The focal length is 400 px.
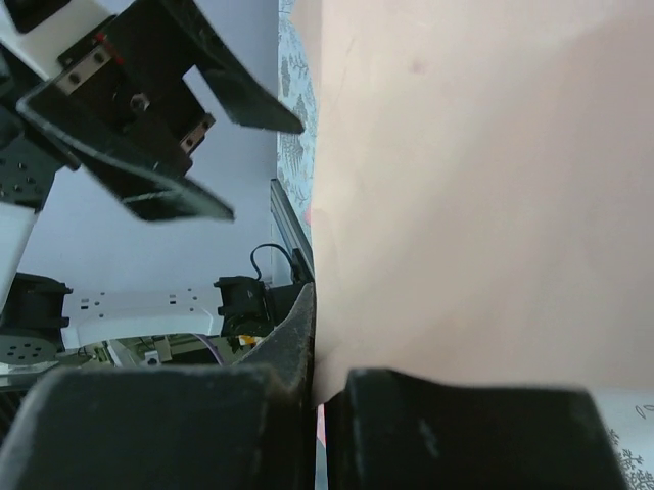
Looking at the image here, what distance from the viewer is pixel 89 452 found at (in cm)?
3.0

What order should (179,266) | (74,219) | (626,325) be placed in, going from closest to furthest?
(626,325) → (74,219) → (179,266)

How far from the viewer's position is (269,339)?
9.2 cm

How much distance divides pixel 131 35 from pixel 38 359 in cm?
41.9

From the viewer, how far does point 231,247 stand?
0.92m

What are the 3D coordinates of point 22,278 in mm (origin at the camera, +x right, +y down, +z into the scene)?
(-367, 38, 481)

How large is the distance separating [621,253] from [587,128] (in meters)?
0.06

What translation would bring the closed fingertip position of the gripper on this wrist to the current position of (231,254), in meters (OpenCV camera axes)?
(-0.216, 0.001, 0.780)

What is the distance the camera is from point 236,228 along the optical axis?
0.89 m

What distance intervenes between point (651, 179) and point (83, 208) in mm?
830

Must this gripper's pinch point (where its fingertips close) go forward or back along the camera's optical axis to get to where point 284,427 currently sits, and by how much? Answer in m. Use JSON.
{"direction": "back", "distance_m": 0.104}

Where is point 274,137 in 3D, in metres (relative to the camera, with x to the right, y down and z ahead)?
(-0.100, -0.216, 0.789)

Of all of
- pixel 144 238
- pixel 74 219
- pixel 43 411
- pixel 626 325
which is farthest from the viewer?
pixel 144 238

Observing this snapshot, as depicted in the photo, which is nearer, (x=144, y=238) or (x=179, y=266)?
(x=144, y=238)

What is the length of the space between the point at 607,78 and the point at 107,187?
0.897 feet

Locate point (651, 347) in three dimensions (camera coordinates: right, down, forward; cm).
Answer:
(12.9, 4.0, 15.7)

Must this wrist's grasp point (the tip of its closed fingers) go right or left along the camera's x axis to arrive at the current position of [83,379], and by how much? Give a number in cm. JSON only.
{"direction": "left", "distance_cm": 1.8}

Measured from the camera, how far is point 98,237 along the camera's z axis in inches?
31.14

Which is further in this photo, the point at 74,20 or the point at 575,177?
the point at 74,20

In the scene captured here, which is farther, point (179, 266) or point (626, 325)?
point (179, 266)

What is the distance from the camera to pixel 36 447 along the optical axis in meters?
0.03

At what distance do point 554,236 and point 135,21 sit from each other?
10.66 inches

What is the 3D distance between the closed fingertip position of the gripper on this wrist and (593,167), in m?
0.13

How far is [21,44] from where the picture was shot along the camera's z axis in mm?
220

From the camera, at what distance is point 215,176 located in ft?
2.63

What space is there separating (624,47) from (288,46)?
0.51 metres

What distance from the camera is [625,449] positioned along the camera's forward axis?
171mm
